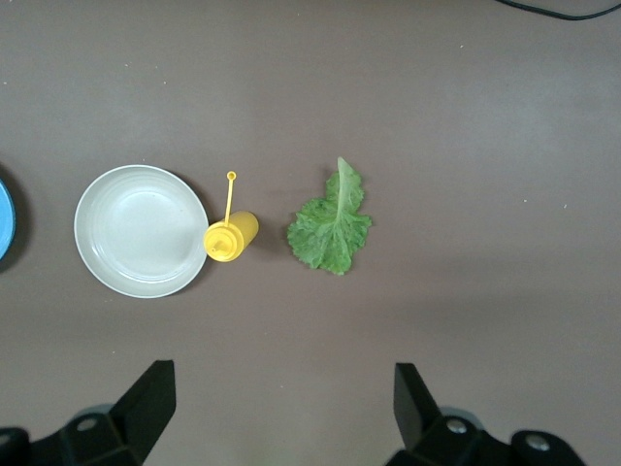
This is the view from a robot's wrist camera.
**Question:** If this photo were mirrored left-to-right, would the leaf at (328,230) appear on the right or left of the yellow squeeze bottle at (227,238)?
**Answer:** left

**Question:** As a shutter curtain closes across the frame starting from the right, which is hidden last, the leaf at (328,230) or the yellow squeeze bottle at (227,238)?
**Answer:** the yellow squeeze bottle

